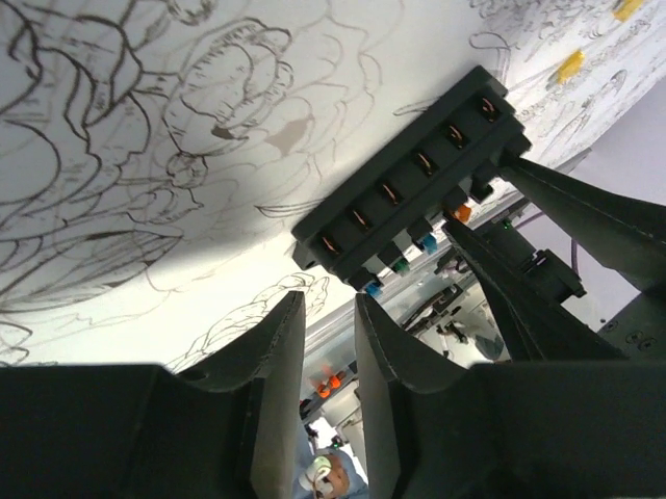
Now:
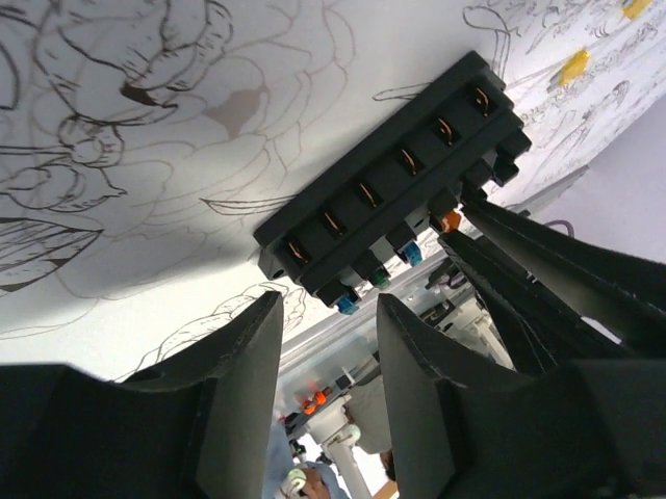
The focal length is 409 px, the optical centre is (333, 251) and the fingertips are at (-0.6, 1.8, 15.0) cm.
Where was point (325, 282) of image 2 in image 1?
[355, 270]
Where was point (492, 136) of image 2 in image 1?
[497, 139]
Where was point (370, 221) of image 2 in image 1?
[393, 217]
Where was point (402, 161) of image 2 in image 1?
[419, 164]
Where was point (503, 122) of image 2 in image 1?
[506, 126]
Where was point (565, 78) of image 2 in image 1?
[562, 76]
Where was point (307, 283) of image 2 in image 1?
[339, 272]
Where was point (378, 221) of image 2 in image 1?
[399, 217]
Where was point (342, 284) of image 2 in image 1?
[369, 272]
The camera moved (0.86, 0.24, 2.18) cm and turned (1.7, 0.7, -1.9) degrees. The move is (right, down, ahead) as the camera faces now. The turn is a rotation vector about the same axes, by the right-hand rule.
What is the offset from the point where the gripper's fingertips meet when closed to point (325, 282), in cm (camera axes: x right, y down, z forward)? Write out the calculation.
Same point in image 1: (355, 270)
Lens distortion: small
Corrected for the turn = (355, 270) rotated by (-1.7, -0.7, 1.9) degrees = (349, 283)
Parallax in x = 349 - 325 = 24 px
Pixels from centre = 349 - 333 = 16 px
Depth = (focal length * move right - pixels from centre * move ahead) / parallax = (409 * 0.86 - 16 * 2.18) / 24 = (351.74 - 34.88) / 24 = 316.86 / 24 = 13.2 cm
Right of the camera = (x - centre x) * depth / focal length = (325 - 333) * 13.2 / 409 = -0.3 cm
Down from the camera = (y - centre y) * depth / focal length = (282 - 251) * 13.2 / 409 = 1.0 cm
Offset = (right, down, depth) - fingertips = (-0.3, 1.0, 13.2) - (-0.6, 1.8, 15.0) = (0.3, -0.8, -1.8) cm
Between the fingers? no
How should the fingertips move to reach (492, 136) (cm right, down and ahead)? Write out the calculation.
Same point in image 1: (497, 139)
Lens distortion: small
Corrected for the turn = (497, 139) rotated by (-1.7, -0.7, 1.9) degrees = (493, 158)
Parallax in y = 158 - 136 = 22 px
Pixels from centre = 158 - 251 = -93 px
Depth = (focal length * move down - pixels from centre * move ahead) / parallax = (409 * 0.24 - (-93) * 2.18) / 22 = (98.16 - (-202.74)) / 22 = 300.9 / 22 = 13.7 cm
Right of the camera = (x - centre x) * depth / focal length = (492 - 333) * 13.7 / 409 = 5.3 cm
Down from the camera = (y - centre y) * depth / focal length = (136 - 251) * 13.7 / 409 = -3.9 cm
Offset = (right, down, depth) - fingertips = (5.3, -3.9, 13.7) - (-0.6, 1.8, 15.0) = (5.9, -5.7, -1.3) cm
Between the fingers? no
